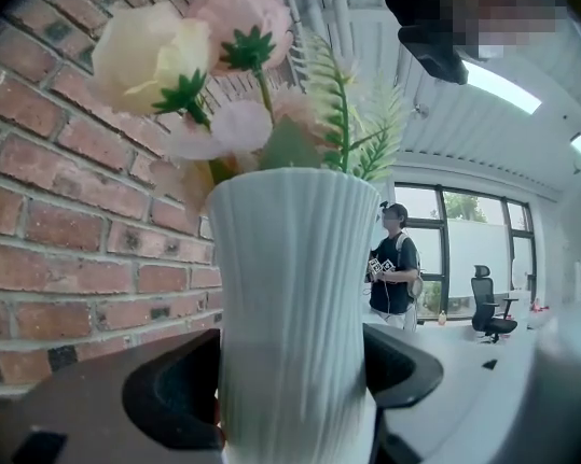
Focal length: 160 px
Who's closer to the camera, point (414, 188) or the white ribbed vase seen at (292, 333)? -> The white ribbed vase seen at (292, 333)
How far would I have to move to get from point (403, 188) to the white ribbed vase seen at (292, 333) in a straight line (cm)? -> 307.1 centimetres
Quick sanity check: point (402, 284) more than 200 centimetres out from the camera? Yes or no? -> No
Is point (424, 184) less than 110 centimetres from the camera? Yes or no? -> No
How far away from the viewer does point (167, 312) sit (cm)? -> 23.8 centimetres
For this image, determine the depth of point (215, 300). Answer in cm. -> 37.3 centimetres
Which is the closer of the two, point (403, 188) or point (395, 220)? -> Point (395, 220)
